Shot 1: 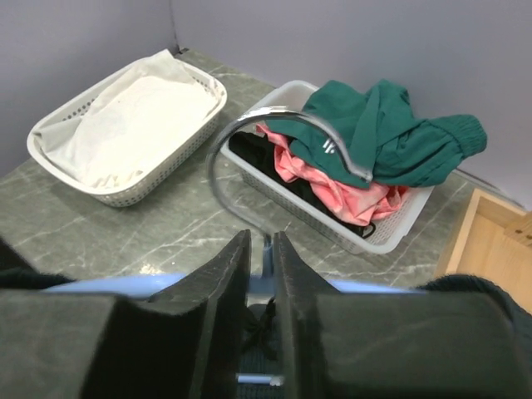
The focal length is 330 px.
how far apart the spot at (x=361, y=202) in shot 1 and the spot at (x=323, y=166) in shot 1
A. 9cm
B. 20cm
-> A
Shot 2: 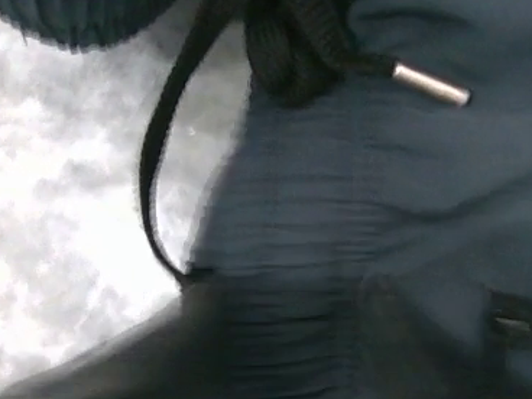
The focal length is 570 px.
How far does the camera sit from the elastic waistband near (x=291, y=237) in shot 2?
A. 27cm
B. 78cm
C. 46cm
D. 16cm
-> D
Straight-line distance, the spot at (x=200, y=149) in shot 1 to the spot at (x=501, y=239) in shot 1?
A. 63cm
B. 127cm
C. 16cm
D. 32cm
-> A
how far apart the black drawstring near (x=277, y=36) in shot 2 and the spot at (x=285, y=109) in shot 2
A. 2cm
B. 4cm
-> A
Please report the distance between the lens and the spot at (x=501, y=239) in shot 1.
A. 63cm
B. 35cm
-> A
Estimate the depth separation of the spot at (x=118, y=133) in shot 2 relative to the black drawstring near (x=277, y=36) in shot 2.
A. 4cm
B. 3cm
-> A
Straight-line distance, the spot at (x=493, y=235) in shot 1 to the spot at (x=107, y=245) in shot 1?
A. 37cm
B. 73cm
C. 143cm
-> B
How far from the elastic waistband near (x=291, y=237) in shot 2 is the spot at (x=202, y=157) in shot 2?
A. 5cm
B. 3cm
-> A
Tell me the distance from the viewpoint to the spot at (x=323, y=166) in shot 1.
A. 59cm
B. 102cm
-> A
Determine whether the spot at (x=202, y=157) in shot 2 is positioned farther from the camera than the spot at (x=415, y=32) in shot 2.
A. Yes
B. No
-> A
